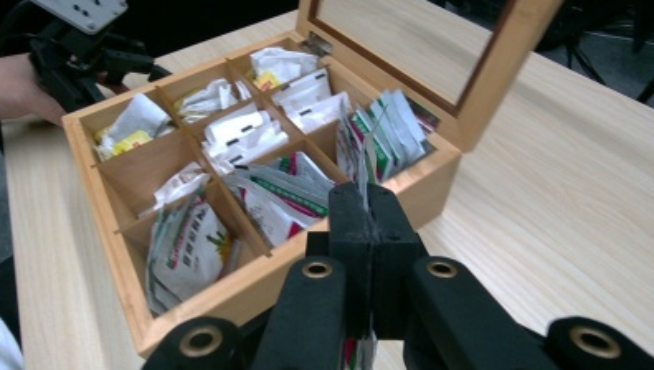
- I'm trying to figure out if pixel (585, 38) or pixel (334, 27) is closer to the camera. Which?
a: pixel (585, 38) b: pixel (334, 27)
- b
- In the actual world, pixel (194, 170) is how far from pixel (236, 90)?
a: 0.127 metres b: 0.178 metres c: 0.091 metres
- c
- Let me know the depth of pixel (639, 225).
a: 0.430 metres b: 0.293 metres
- b
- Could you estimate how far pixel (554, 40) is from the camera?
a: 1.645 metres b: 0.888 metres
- a
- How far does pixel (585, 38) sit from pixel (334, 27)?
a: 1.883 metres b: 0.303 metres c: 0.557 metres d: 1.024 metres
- a
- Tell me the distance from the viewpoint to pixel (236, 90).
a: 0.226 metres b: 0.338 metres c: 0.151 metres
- b
